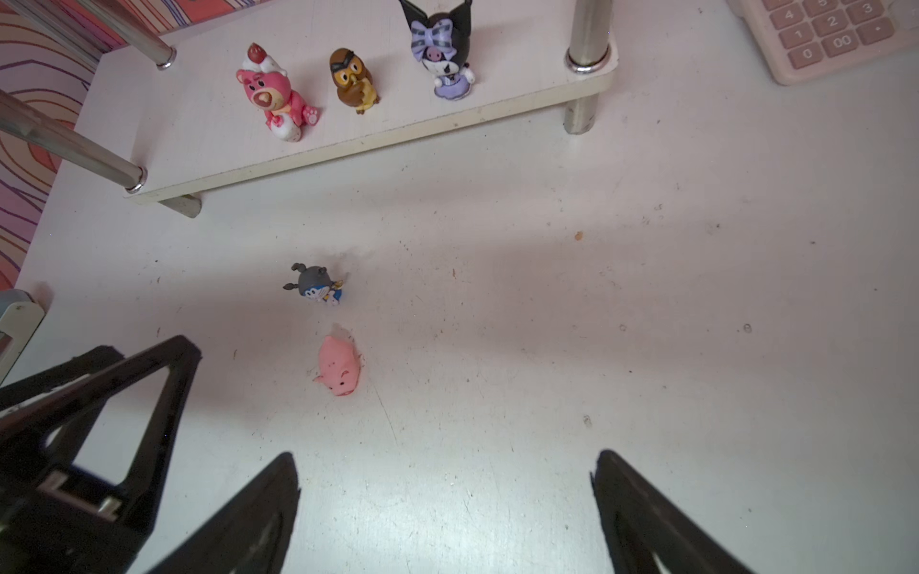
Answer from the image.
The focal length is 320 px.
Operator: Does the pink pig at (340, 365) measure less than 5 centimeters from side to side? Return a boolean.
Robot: true
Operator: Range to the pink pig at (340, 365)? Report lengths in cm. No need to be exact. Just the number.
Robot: 28
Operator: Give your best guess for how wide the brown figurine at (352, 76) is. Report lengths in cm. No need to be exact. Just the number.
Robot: 3
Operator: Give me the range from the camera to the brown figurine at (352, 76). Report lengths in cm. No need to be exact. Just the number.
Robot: 26
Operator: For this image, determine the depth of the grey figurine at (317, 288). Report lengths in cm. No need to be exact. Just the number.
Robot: 30
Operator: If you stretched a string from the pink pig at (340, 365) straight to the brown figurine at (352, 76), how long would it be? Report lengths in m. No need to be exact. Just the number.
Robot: 0.22
